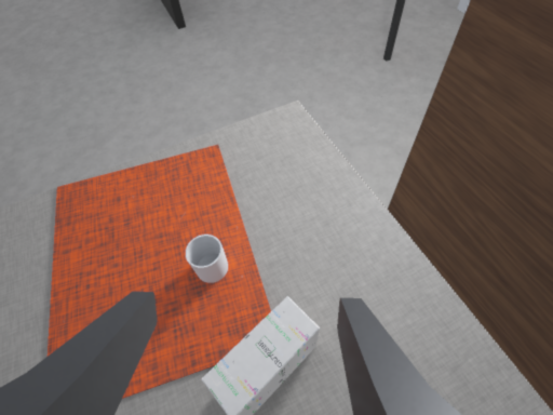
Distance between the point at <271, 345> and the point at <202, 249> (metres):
0.136 m
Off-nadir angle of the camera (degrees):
34 deg
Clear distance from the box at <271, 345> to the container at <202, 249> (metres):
0.076 m
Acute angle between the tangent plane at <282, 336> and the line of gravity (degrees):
90 deg
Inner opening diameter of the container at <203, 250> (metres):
0.032 m
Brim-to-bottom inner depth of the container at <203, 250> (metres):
0.038 m
